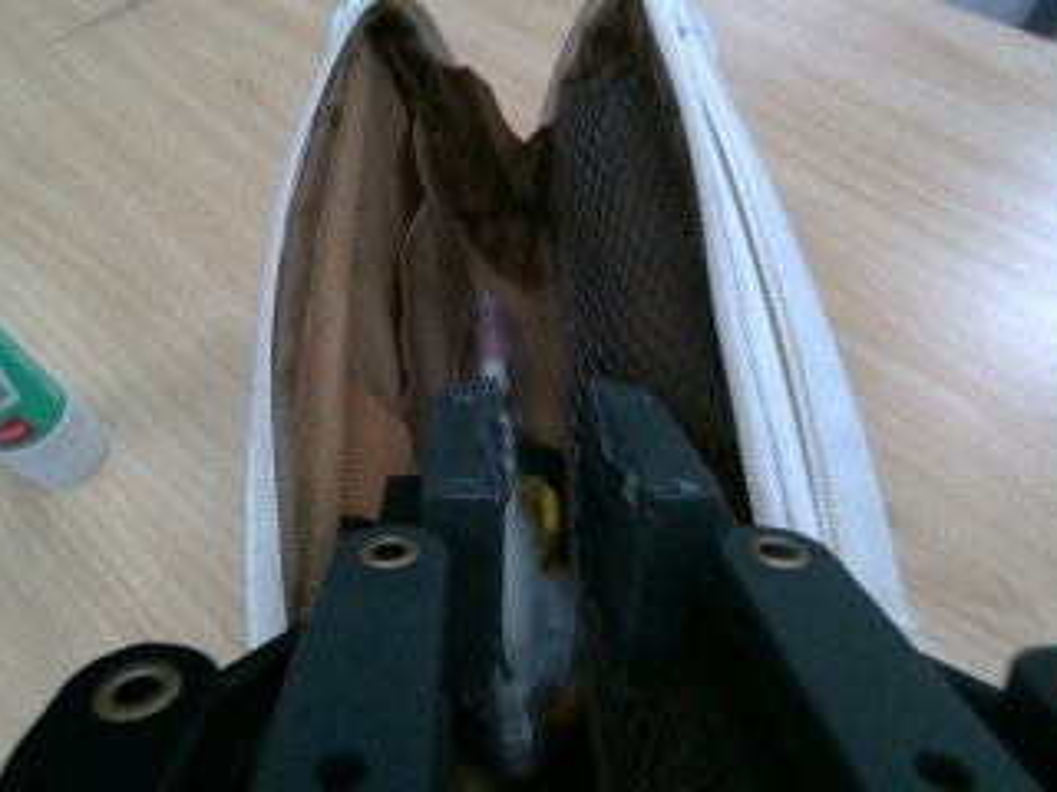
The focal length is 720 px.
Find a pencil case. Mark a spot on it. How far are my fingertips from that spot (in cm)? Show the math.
Where the fingertips would meet: pixel (537, 437), depth ≈ 11.2 cm
Pencil case: pixel (606, 222), depth ≈ 15.6 cm
Forward = object depth - fingertip depth = 15.6 - 11.2 = 4.4 cm
Right of the fingertips ≈ 1.8 cm
Down from the fingertips ≈ -4.4 cm
Distance = √(forward² + right² + down²) = √(4.4² + 1.8² + (-4.4)²) = 6.5 cm
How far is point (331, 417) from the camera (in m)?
0.106
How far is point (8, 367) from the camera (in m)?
0.178
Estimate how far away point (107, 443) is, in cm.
22.2
